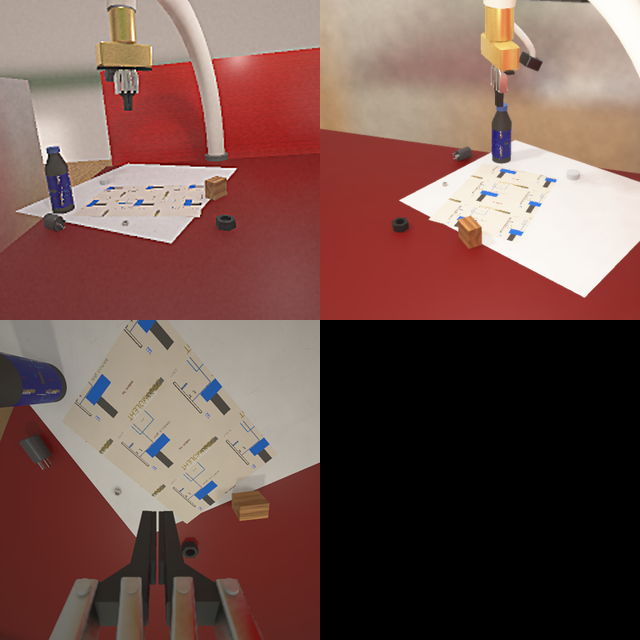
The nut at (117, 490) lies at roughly 34.6 cm from the camera.
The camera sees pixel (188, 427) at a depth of 29.8 cm.
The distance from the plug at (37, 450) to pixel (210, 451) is 28.4 cm.
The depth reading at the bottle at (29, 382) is 20.2 cm.
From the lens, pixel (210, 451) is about 31.5 cm away.
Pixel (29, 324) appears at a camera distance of 24.7 cm.
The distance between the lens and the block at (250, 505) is 30.7 cm.
